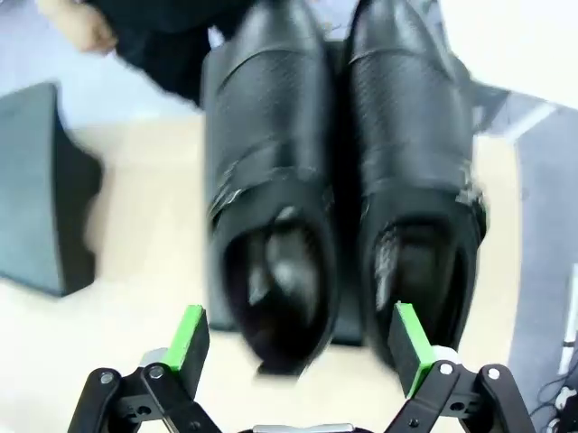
Point (166, 362) is less than 6 centimetres from camera, true? (yes/no)
no
Find the distance between point (133, 131) and the camera. Report lengths in cm. Leave out the unit.
37.0
Tell me the distance from the viewpoint to point (431, 117). Report lengths in cm. Leave out the unit.
17.3
Find the depth of point (363, 370). Report lengths in cm. Leave out the unit.
30.2
